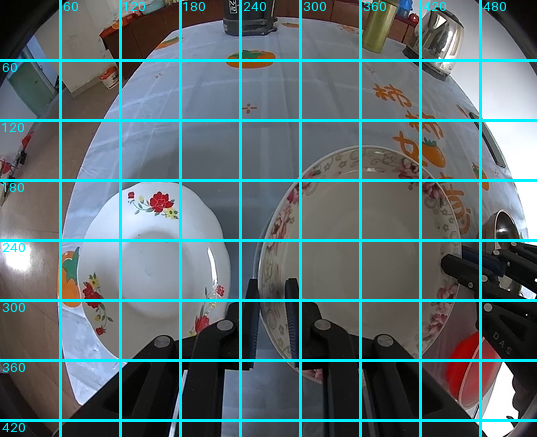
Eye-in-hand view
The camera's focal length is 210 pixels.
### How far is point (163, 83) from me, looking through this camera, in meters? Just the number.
0.265

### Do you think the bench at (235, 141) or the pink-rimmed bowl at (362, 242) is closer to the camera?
pink-rimmed bowl

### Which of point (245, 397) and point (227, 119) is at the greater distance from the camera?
point (227, 119)

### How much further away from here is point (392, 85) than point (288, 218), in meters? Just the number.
0.142

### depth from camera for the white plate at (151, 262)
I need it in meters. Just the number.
0.181

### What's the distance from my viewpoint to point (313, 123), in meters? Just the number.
0.228

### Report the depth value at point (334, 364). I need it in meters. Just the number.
0.056

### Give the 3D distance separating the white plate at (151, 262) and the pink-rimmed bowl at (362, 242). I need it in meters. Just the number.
0.194

